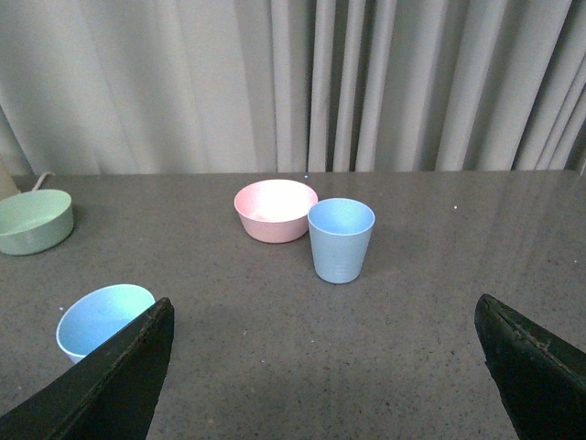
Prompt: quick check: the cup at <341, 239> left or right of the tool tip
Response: right

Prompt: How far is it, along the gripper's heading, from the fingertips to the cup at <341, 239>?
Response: about 0.257 m

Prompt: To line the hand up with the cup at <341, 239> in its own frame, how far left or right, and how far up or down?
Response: 0.043 m to the right, 0.142 m down

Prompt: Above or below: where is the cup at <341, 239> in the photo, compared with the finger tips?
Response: above

